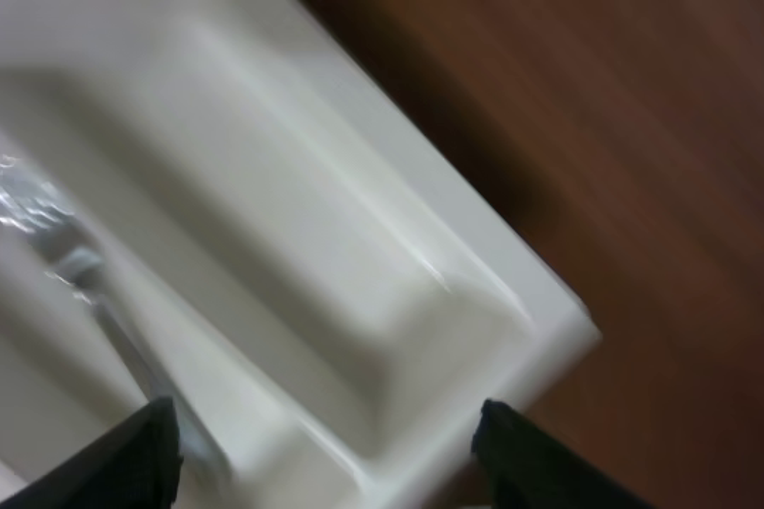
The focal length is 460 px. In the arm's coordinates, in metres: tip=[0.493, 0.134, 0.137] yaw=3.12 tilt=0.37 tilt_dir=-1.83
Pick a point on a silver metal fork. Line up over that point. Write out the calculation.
Silver metal fork: pixel (27, 204)
Where the gripper would land: (302, 300)
Offset right in the picture: about -0.136 m
Offset up in the picture: about 0.048 m
Picture right, in the arm's axes = (cos(yaw), sin(yaw)) = (cos(3.12), sin(3.12)) = (-1.000, 0.022)
Picture up, in the arm's axes = (-sin(yaw), cos(yaw)) = (-0.022, -1.000)
Move = offset right * picture right + offset up * picture up = -0.136 * (-1.000, 0.022) + 0.048 * (-0.022, -1.000) = (0.135, -0.051) m
Target = tip + move = (0.493, 0.134) + (0.135, -0.051) = (0.628, 0.083) m
Distance to move = sqrt(0.135^2 + (-0.051)^2) = 0.144 m
Lined up before the move (within 0.02 m)? 0.144 >= 0.02, so no
